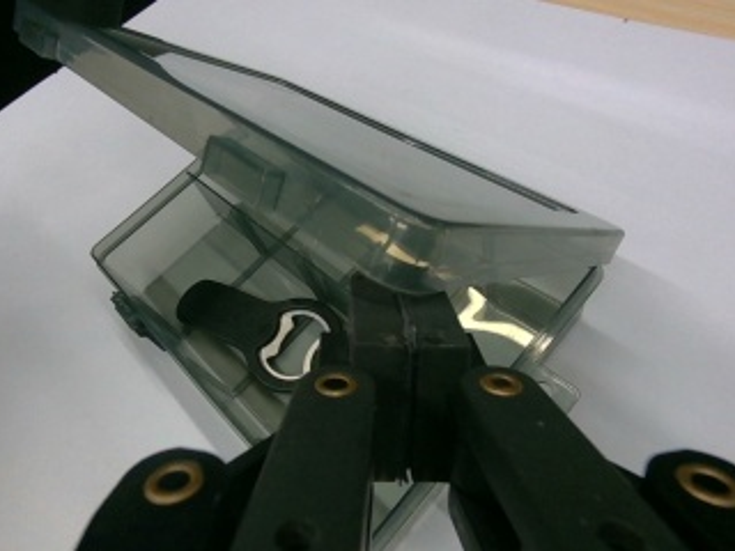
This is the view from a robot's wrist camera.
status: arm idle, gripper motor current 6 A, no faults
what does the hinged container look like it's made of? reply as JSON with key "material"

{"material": "plastic"}

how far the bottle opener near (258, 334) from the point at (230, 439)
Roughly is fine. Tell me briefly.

48 mm

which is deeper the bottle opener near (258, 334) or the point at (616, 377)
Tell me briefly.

The bottle opener near (258, 334).

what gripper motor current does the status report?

6 A

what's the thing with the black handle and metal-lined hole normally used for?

Taking caps off bottles

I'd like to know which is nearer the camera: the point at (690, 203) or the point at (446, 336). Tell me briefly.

the point at (446, 336)

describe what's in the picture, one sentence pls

A black gripper is in front of a partly open, see-through grey plastic box with a black bottle opener inside, on a white surface.

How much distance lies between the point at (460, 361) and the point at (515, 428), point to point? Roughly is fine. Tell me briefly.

Approximately 16 mm.

